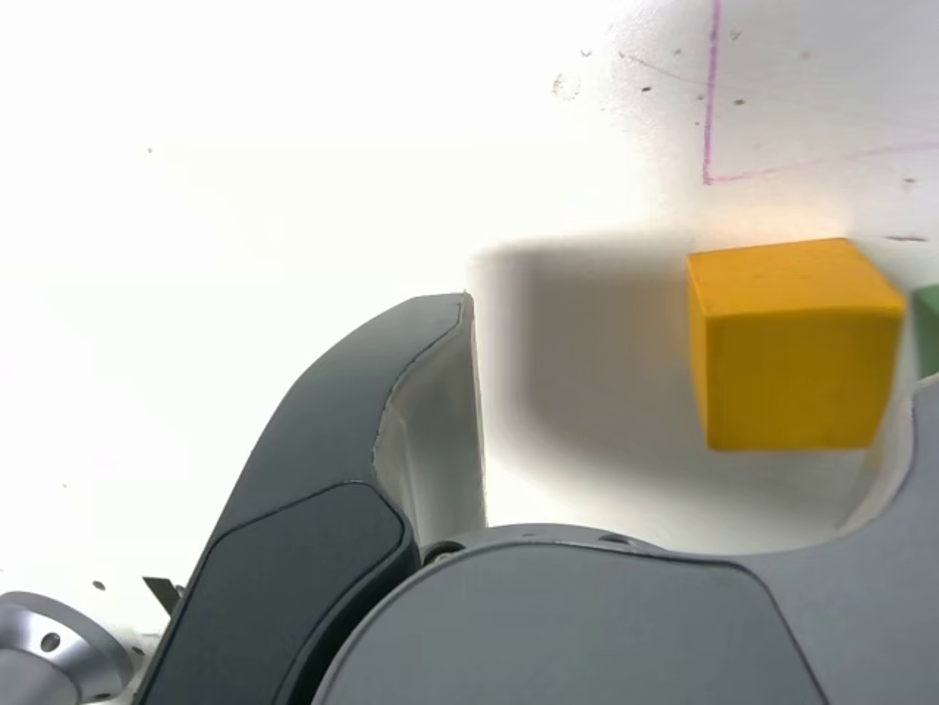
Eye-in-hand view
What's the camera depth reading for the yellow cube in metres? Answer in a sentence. Its depth is about 0.123 m.
